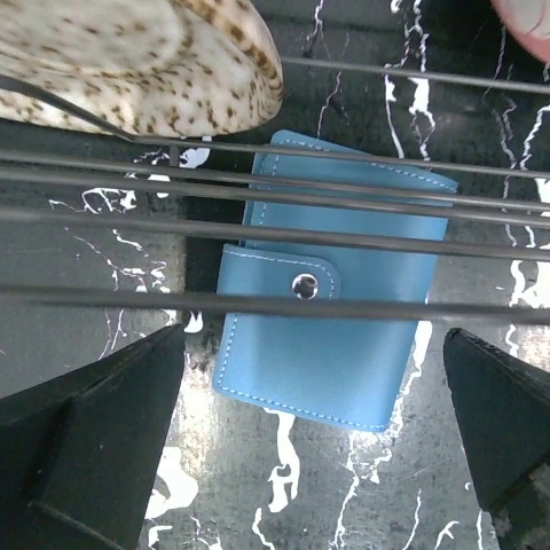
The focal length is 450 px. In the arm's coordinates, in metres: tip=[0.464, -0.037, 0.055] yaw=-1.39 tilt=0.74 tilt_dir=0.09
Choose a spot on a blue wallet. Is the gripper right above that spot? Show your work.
Blue wallet: at (331, 371)
Going straight down, the gripper lands at: (309, 322)
Gap right in the image ≈ 0.009 m
Gap up in the image ≈ -0.019 m
Image right, in the arm's axes = (cos(yaw), sin(yaw)) = (cos(-1.39), sin(-1.39)) = (0.180, -0.984)
Image up, in the arm's axes = (-sin(yaw), cos(yaw)) = (0.984, 0.180)
Move = gap right · image right + gap up · image up = 0.009 · (0.180, -0.984) + (-0.019) · (0.984, 0.180) = (-0.017, -0.012) m
New position = tip + move = (0.464, -0.037) + (-0.017, -0.012) = (0.447, -0.049) m
Length of the move = √((-0.017)² + (-0.012)²) = 0.021 m
Lined up (within 0.02 m)? 0.021 ≥ 0.02, so no
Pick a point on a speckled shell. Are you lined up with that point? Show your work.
Speckled shell: at (163, 68)
Going straight down, the gripper lands at: (309, 322)
Gap right in the image ≈ -0.045 m
Gap up in the image ≈ 0.082 m
Image right, in the arm's axes = (cos(yaw), sin(yaw)) = (cos(-1.39), sin(-1.39)) = (0.180, -0.984)
Image up, in the arm's axes = (-sin(yaw), cos(yaw)) = (0.984, 0.180)
Move = gap right · image right + gap up · image up = -0.045 · (0.180, -0.984) + 0.082 · (0.984, 0.180) = (0.073, 0.059) m
New position = tip + move = (0.464, -0.037) + (0.073, 0.059) = (0.537, 0.022) m
Length of the move = √(0.073² + 0.059²) = 0.094 m
Lined up (within 0.02 m)? 0.094 ≥ 0.02, so no
